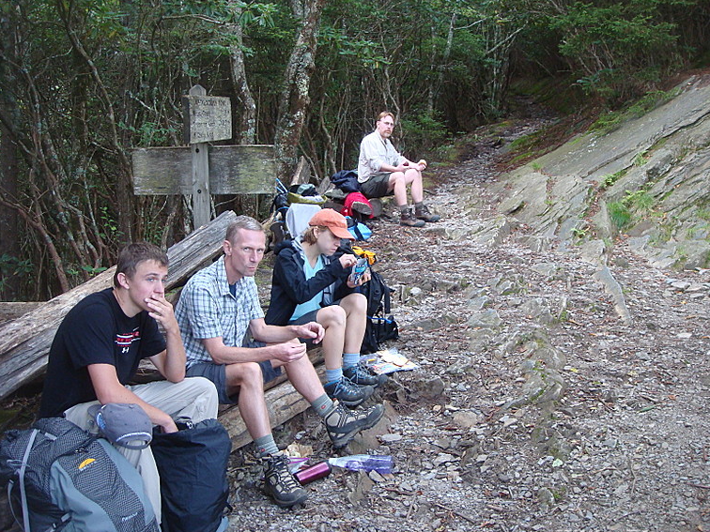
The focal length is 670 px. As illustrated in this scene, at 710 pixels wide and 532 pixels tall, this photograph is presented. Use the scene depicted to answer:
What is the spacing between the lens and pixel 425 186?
11.4 meters

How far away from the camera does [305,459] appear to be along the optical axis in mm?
3880

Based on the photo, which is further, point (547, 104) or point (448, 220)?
point (547, 104)

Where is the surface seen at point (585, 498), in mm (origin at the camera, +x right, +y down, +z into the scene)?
(1182, 1194, 3440)

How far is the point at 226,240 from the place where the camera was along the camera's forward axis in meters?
3.93

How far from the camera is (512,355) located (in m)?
5.12

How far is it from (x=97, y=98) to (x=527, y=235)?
5.61 meters

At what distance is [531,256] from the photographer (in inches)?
302

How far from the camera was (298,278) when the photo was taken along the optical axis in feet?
14.4

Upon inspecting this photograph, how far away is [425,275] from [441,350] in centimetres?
190

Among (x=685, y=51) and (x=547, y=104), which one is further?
(x=547, y=104)

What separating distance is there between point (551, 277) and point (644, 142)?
136 inches

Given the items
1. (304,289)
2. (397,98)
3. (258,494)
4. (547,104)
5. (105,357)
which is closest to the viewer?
(105,357)

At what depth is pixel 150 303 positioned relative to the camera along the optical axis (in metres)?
3.20

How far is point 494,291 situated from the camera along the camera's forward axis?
662cm

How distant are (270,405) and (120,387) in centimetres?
127

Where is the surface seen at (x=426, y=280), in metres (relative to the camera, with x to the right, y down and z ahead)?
(0.74, 0.15, 6.94)

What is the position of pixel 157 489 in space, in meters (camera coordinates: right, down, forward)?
(-0.87, 0.99, 2.97)

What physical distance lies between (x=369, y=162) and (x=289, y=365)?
562cm

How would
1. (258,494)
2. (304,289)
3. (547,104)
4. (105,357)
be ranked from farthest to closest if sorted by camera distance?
1. (547,104)
2. (304,289)
3. (258,494)
4. (105,357)

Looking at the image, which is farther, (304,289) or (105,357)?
(304,289)

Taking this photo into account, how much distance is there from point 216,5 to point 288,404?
4.56 m

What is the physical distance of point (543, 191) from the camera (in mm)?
9380
